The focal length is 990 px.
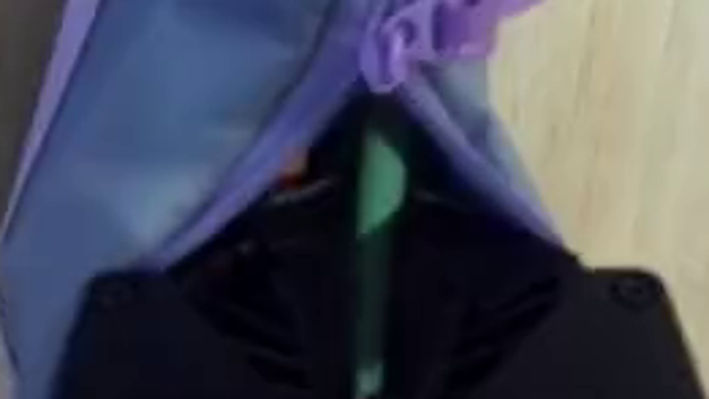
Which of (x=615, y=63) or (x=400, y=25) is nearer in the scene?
(x=400, y=25)

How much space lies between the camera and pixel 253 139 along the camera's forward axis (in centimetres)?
18.6

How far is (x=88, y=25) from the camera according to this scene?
217mm

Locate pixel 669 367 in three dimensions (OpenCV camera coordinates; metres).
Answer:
(0.046, 0.025, 0.147)

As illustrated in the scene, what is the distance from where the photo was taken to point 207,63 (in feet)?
0.615

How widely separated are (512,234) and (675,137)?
174 millimetres

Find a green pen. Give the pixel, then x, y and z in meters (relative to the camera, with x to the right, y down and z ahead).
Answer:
(373, 256), at (0.003, 0.010, 0.174)

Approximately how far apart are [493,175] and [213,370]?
0.208ft

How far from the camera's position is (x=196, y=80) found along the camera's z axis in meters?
0.187

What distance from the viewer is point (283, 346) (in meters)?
0.157

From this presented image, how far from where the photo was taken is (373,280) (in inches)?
6.76

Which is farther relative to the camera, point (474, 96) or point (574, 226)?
point (574, 226)

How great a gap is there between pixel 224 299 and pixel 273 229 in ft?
0.065

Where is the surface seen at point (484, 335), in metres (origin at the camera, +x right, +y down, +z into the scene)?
(0.020, 0.021, 0.157)

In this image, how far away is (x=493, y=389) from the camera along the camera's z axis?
0.144 metres

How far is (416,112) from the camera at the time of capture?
0.604 feet

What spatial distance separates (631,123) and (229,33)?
173mm

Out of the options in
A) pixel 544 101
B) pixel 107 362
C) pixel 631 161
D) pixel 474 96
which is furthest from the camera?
pixel 631 161
